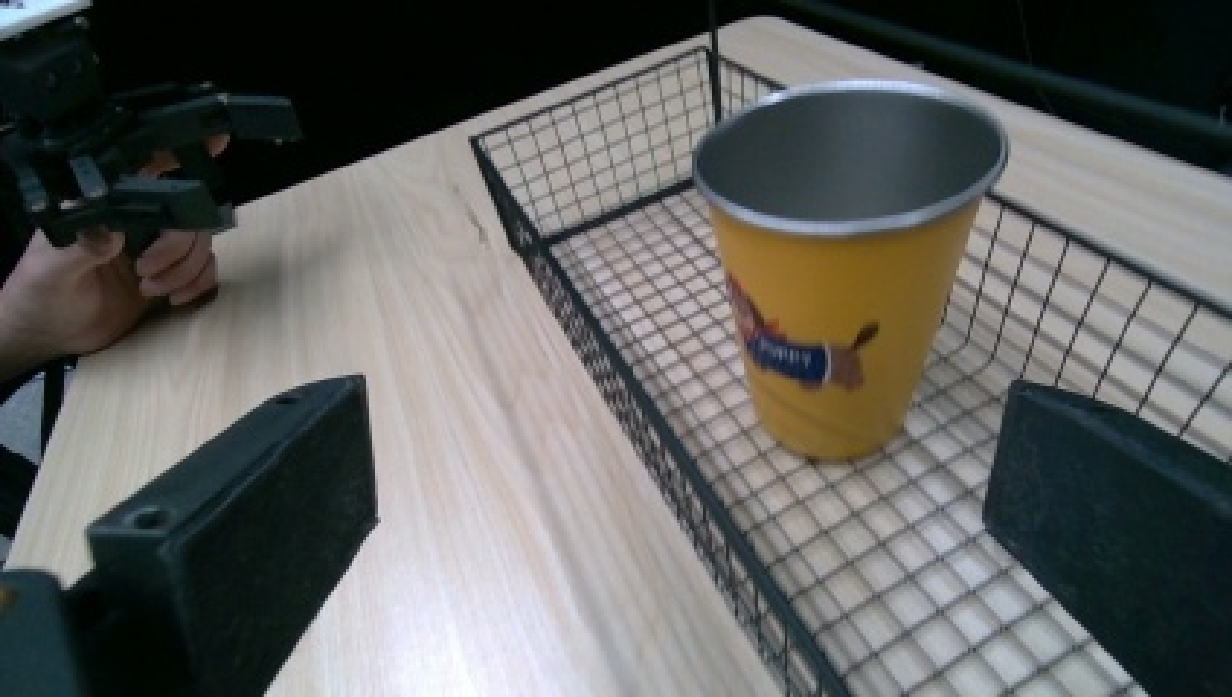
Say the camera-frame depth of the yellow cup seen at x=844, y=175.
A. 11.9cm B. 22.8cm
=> B
